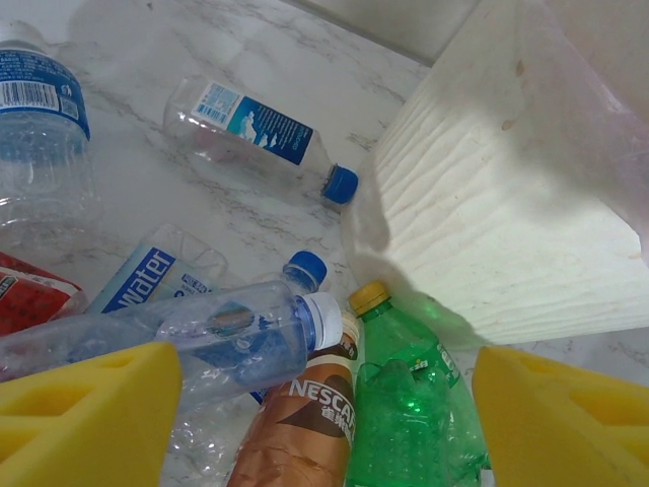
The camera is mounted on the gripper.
### For lining up with the small bottle at (221, 126), which lateral direction is correct for the gripper?
left

### In the picture, would the green bottle at (395, 337) be moved right or left to get to the small bottle at (221, 126)?
left

### If the robot picked up the small white cap at (18, 30) and carried it over to the small bottle at (221, 126), would it move up or down in the image?
down

### Tell me whether the small white cap at (18, 30) needs to go down or up in the image to reach the green bottle at (395, 337).
down

### Taking the green bottle at (395, 337) as the fixed target, in which direction, right or left, must the small white cap at (18, 30) travel within the frame?
right

### moving the gripper 170 mm forward: do the fingertips end up short of the small white cap at (18, 30)? Write 1 for yes and 0 for no.
1

